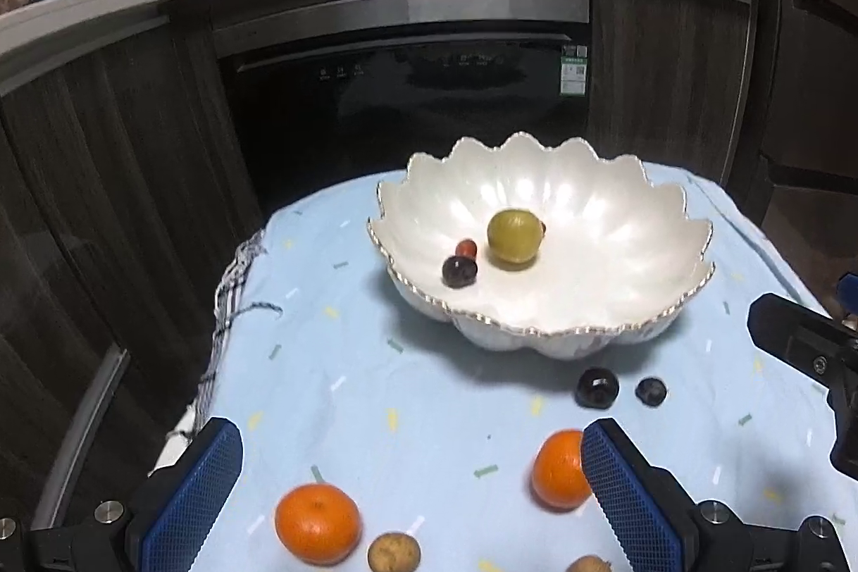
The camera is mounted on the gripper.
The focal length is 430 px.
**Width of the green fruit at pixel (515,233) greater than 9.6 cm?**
No.

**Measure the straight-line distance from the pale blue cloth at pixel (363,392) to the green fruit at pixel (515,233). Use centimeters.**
17.0 cm.

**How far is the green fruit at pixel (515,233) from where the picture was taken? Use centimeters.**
33.6 cm.

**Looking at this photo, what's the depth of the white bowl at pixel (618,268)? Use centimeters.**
34.4 cm.

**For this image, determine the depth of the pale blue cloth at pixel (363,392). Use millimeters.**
286 mm.

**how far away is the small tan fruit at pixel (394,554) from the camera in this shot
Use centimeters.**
18.6 cm.

